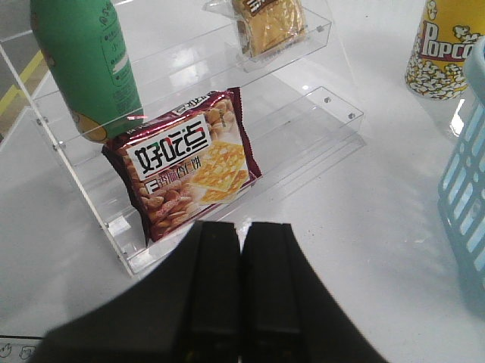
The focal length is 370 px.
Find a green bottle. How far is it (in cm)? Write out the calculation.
Location: (87, 65)
Opposite edges: (52, 75), (127, 55)
Span in pixels = √((127 - 52)² + (75 - 55)²) = 78 px
True span ≈ 6.2 cm
Depth = focal length × true span / span in pixels = 370 × 6.2 / 78 = 29.4 cm
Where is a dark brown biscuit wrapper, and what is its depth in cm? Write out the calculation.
Location: (186, 162)
Opposite edges: (128, 193), (247, 135)
Span in pixels = √((247 - 128)² + (193 - 135)²) = 132 px
True span ≈ 13.8 cm
Depth = focal length × true span / span in pixels = 370 × 13.8 / 132 = 38.7 cm
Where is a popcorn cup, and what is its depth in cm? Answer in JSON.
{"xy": [442, 46], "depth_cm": 49.4}
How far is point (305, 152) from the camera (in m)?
0.491
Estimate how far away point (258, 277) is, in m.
0.085
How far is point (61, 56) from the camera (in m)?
0.292
